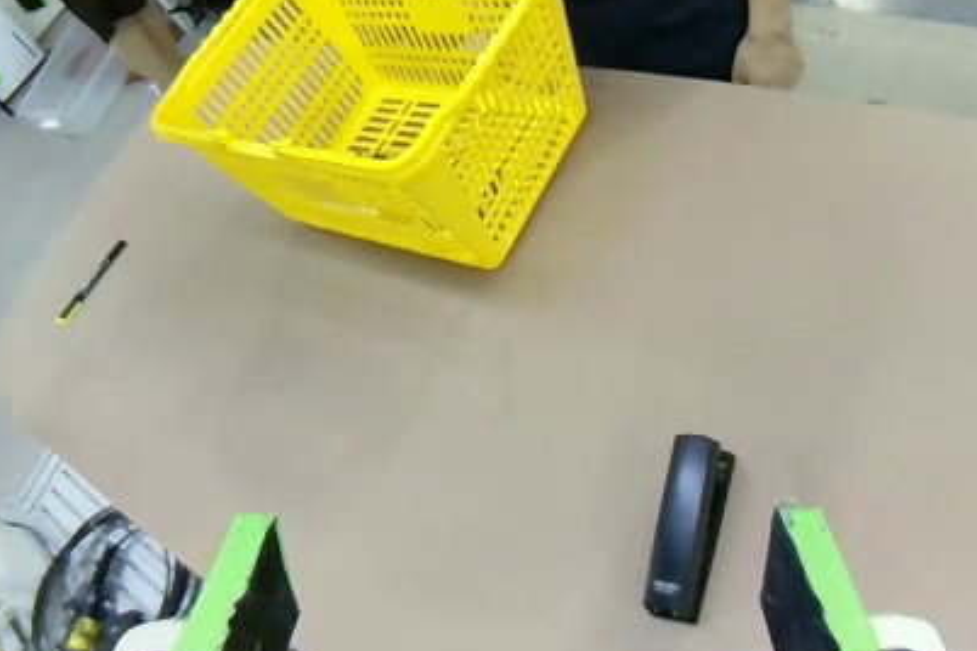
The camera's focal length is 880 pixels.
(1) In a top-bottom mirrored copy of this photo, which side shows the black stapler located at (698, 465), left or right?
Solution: right
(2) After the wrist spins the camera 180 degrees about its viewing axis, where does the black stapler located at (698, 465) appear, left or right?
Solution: left
